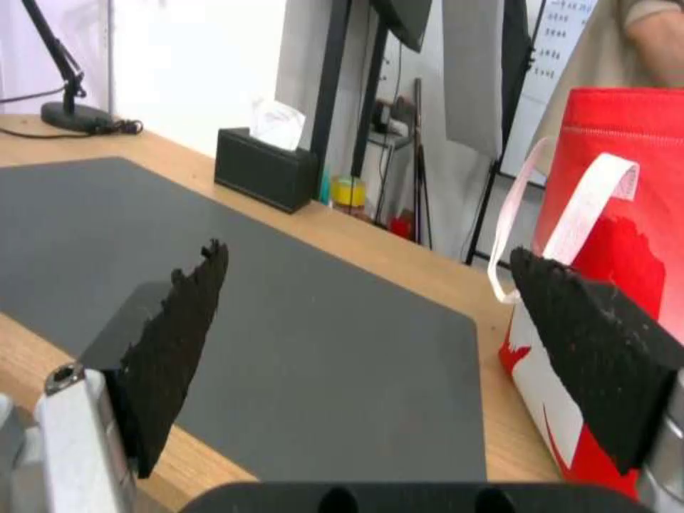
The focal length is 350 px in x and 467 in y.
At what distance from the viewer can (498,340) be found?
55.4 centimetres

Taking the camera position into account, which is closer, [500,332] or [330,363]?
[330,363]

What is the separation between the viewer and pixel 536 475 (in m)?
0.36

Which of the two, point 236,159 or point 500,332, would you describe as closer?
point 500,332

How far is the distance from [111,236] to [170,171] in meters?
0.33

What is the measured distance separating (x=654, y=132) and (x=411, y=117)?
2.88 metres

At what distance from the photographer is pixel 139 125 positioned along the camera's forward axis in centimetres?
106.1

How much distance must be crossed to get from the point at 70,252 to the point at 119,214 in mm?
117

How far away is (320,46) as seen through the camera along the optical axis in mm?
1047

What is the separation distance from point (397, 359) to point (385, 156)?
2027 millimetres

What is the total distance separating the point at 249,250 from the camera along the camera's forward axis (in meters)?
0.57

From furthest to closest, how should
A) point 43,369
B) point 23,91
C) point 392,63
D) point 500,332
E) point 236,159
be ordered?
point 392,63
point 23,91
point 236,159
point 500,332
point 43,369

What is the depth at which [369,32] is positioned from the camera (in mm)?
1414

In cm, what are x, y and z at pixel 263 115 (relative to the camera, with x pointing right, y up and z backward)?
(-17.8, 24.2, -79.9)

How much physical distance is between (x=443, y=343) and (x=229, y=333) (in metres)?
0.30

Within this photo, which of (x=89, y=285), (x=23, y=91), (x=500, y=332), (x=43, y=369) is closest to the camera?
(x=43, y=369)

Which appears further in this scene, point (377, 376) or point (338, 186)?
point (338, 186)

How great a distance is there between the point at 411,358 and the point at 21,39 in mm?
1188

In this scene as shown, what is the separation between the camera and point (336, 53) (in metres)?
0.97

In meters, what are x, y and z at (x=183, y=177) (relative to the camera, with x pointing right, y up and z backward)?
(-0.362, 0.137, -0.797)

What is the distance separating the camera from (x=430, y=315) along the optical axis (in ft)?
1.82

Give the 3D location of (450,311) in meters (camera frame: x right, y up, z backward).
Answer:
(0.185, -0.070, -0.587)

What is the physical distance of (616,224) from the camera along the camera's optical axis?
10.41 inches
